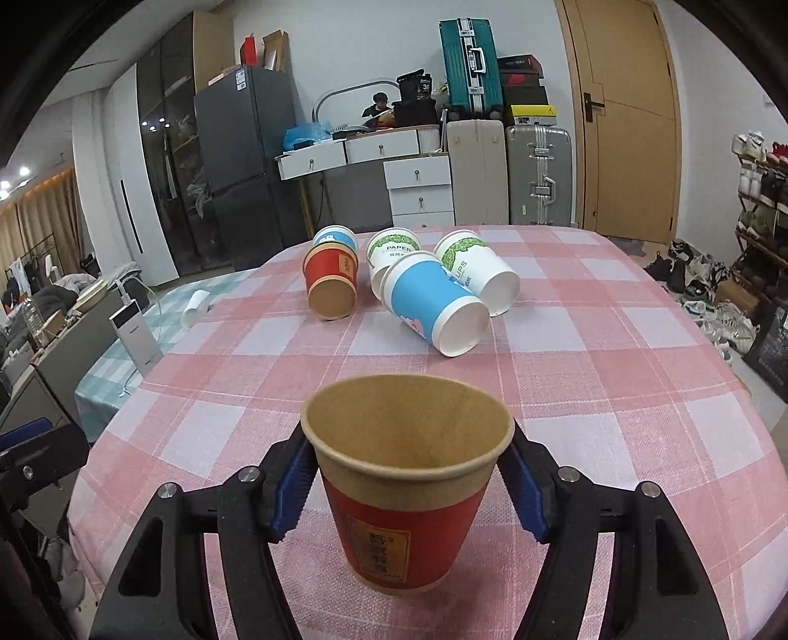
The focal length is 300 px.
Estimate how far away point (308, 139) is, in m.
1.450
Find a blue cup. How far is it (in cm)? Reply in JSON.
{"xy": [428, 299], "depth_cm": 23.7}
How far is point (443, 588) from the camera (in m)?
0.110
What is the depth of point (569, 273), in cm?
35.7
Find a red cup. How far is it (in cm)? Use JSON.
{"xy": [329, 263], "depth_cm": 32.8}
